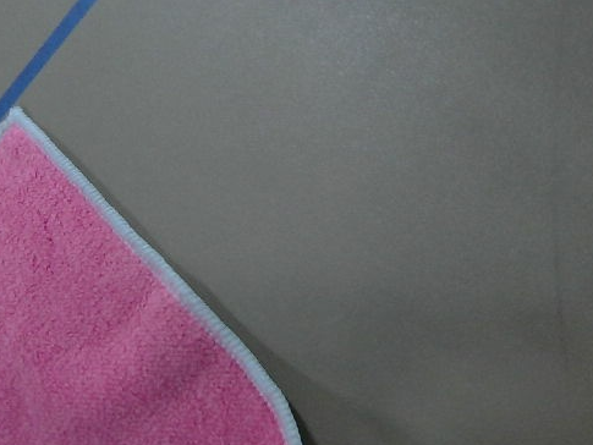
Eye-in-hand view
What is the distance between the camera and the point at column 106, row 432?
Roughly 21.0cm
Estimate the real-world distance between the point at column 229, row 360 and the point at column 106, row 432.
Roughly 5.8cm
how far the point at column 229, row 388 from the point at column 270, row 153
Roughly 8.6cm
How far is the point at column 229, row 360 from me, looking through this camera?
Roughly 19.9cm
